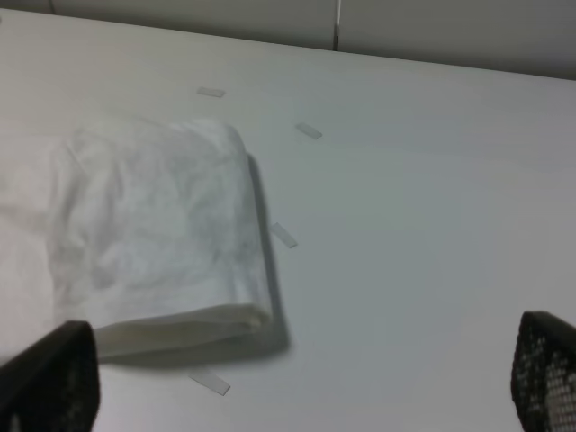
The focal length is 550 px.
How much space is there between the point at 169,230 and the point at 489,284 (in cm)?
26.5

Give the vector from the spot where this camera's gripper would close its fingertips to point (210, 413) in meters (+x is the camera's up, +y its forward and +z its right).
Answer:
(-0.107, 0.263, -0.058)

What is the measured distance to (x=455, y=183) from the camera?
541 mm

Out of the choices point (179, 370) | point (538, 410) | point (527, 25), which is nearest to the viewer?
point (538, 410)

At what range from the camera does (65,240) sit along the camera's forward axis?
0.416 metres

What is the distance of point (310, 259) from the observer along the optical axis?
1.555 ft

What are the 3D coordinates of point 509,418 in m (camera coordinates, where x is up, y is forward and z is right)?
(-0.140, 0.384, 0.152)

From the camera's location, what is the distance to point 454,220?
0.507 m

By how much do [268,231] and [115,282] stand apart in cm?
14.9

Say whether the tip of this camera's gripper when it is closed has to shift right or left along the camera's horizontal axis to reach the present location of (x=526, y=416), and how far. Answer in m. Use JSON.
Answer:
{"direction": "right", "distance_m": 0.047}

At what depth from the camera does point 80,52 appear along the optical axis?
2.241ft

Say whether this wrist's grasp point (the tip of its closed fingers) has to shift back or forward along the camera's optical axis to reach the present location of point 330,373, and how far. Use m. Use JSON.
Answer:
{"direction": "forward", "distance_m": 0.284}

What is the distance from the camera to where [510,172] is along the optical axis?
553 mm

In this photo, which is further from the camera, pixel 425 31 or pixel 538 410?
pixel 425 31

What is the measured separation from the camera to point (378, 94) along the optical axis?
25.13 inches

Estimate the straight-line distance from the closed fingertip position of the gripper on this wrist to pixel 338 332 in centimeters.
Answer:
31.5

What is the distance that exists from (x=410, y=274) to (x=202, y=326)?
0.592 ft

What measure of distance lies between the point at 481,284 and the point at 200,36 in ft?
1.559

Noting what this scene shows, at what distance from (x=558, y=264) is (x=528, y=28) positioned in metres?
0.312

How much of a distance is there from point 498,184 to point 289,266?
22.9cm

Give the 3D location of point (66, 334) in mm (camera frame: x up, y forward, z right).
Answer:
(-22, 106, -43)

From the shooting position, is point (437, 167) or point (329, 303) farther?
point (437, 167)

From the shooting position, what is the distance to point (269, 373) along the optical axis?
40.3 cm

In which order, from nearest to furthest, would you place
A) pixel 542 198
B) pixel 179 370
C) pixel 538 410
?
pixel 538 410 < pixel 179 370 < pixel 542 198

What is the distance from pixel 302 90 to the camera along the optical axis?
64.1cm

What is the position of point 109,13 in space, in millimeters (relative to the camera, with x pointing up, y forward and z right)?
(273, 745, -243)

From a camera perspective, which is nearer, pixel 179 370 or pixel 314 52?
pixel 179 370
